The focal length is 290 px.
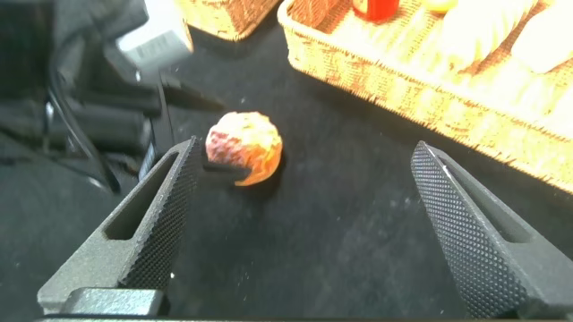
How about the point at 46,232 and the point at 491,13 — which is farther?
the point at 46,232

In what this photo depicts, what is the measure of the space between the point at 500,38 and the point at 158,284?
35.7 centimetres

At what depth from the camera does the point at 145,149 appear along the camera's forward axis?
0.21 metres

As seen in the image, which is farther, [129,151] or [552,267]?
[129,151]

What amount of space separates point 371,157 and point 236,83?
0.641 feet

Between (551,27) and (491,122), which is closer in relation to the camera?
(491,122)

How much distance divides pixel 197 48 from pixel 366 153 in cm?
28.9

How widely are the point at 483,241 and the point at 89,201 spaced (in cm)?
39.3

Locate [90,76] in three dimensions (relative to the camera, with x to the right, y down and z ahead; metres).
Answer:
(-0.127, -0.057, 0.188)

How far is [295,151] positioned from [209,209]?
0.11 metres

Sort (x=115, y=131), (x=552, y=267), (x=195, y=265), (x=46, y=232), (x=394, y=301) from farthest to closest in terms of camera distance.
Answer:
1. (x=46, y=232)
2. (x=195, y=265)
3. (x=394, y=301)
4. (x=115, y=131)
5. (x=552, y=267)

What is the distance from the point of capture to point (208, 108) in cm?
31.8

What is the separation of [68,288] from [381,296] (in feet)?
0.77

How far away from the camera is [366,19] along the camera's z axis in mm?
362

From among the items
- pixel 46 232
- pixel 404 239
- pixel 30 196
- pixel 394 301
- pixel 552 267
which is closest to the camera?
pixel 552 267

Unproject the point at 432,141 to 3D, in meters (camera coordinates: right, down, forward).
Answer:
(0.150, -0.022, 0.292)

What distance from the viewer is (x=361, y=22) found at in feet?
1.22

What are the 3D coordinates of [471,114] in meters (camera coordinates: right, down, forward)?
(0.160, -0.042, 0.247)

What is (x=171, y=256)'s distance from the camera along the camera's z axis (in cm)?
9.3

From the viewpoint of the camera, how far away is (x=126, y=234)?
3.32 inches

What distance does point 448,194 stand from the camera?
100mm

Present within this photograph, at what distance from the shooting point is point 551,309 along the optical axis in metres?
0.06

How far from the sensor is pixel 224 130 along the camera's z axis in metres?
0.28
